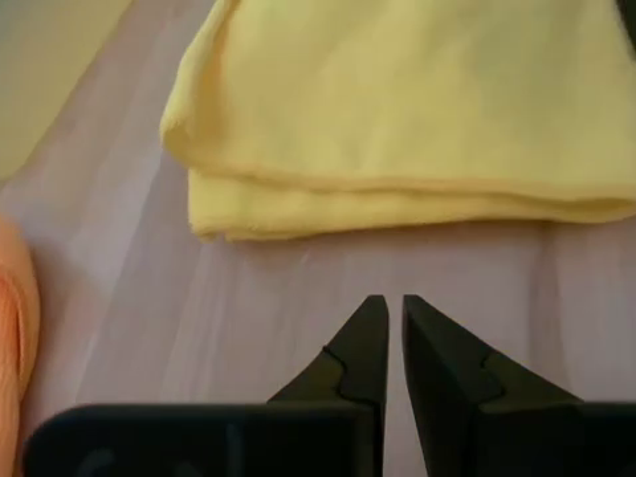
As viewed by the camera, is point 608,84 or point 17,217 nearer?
point 608,84

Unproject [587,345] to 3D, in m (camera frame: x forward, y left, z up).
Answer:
(0.122, -0.081, -0.032)

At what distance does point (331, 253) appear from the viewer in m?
0.17

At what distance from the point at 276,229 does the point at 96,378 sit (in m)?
0.11

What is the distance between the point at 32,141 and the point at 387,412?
30.9cm

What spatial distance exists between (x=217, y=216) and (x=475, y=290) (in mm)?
106

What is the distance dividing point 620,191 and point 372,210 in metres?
0.08

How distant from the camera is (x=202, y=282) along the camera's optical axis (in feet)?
0.65

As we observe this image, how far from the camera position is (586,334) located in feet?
0.41

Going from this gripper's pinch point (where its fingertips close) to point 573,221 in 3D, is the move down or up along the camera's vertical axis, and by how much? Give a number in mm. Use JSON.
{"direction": "up", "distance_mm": 26}

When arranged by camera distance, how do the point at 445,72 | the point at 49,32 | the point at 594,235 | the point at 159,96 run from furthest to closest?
the point at 49,32
the point at 159,96
the point at 445,72
the point at 594,235

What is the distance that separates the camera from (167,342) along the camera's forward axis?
0.19m

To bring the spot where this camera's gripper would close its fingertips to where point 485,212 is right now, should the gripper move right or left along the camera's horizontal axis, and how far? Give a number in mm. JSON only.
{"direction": "right", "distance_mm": 39}

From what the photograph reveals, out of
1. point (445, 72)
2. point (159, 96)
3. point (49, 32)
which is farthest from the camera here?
point (49, 32)

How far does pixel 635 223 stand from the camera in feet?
0.43

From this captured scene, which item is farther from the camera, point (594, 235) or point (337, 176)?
point (337, 176)

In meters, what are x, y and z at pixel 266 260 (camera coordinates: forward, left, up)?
(0.187, 0.022, -0.009)

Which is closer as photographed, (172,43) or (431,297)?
(431,297)

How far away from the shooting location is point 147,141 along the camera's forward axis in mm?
263

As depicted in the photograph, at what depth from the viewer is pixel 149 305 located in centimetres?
20.6

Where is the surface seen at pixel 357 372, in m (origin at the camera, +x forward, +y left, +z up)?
(0.066, -0.006, -0.021)

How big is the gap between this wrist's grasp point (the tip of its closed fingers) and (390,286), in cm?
5.0

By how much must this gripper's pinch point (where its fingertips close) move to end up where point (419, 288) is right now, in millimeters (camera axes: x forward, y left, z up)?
(45, -17, 2)

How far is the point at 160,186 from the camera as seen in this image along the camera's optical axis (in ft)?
0.79

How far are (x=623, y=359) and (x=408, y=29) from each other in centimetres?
14.5

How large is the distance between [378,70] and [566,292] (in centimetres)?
11.1

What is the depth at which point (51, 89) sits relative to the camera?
1.046ft
